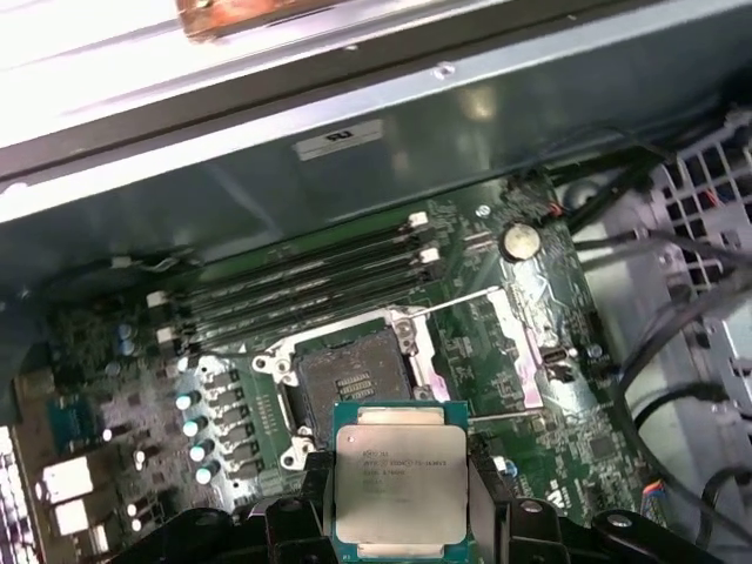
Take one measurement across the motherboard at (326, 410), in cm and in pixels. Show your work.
True span ≈ 28.2 cm
Endpoints: (117, 469), (603, 333)
Span in the image = √((603 - 117)² + (469 - 333)²) = 505 px
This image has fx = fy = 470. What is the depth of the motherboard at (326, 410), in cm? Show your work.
Depth = focal length · true span / span in the image = 470 · 28.2 / 505 = 26.2 cm
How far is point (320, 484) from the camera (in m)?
0.130
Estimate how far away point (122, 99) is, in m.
0.293
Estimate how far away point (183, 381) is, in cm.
26.1
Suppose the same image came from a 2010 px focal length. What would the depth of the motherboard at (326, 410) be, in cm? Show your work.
Depth = focal length · true span / span in the image = 2010 · 28.2 / 505 = 112.2 cm
